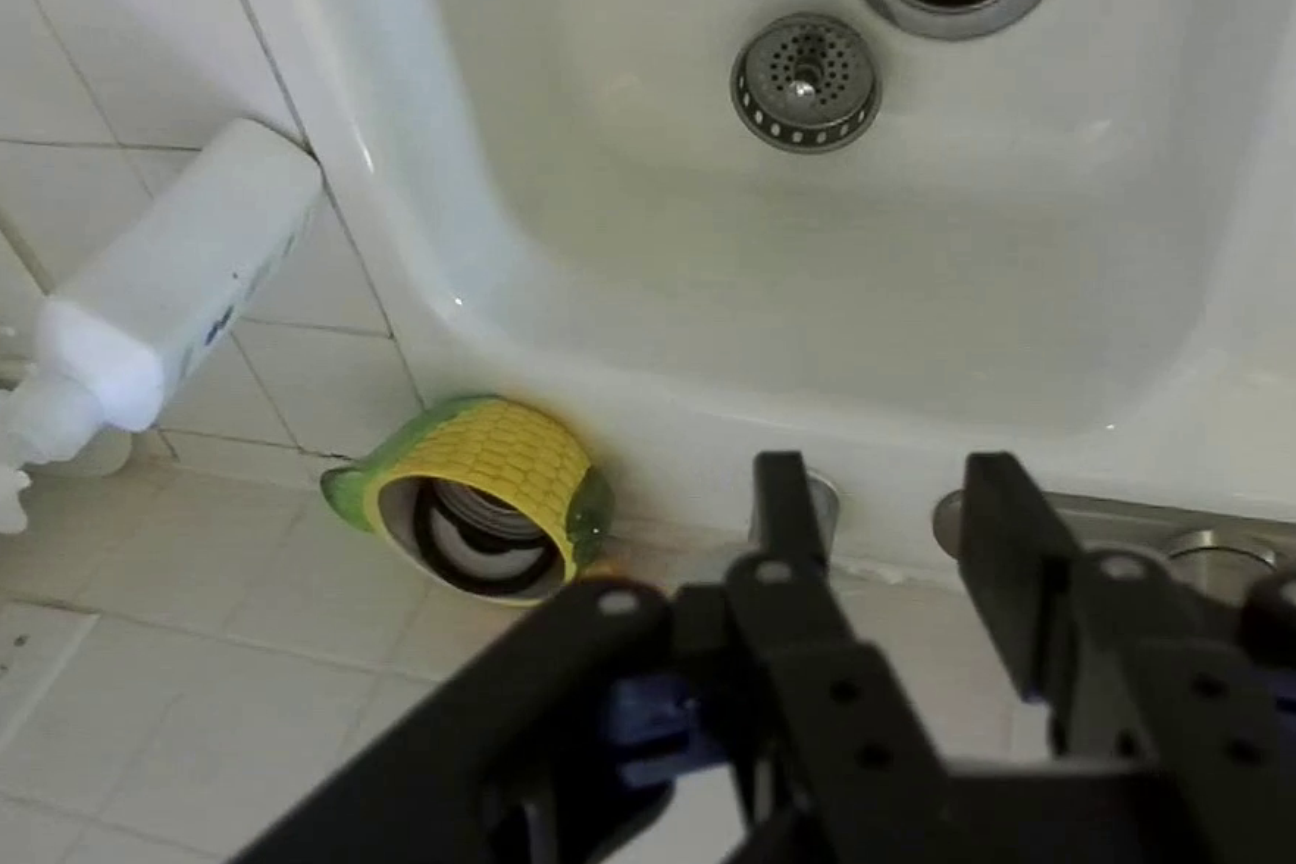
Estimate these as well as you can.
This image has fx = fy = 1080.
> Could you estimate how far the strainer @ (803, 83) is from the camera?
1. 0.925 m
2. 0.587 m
2
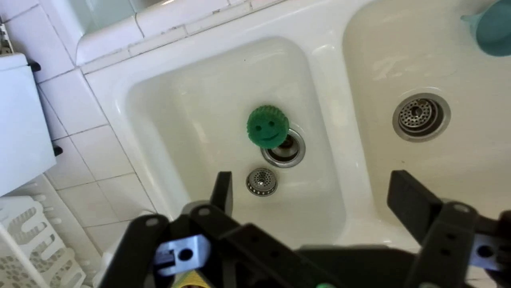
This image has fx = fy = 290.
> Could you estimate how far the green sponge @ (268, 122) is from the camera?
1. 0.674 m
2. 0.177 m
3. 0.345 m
1
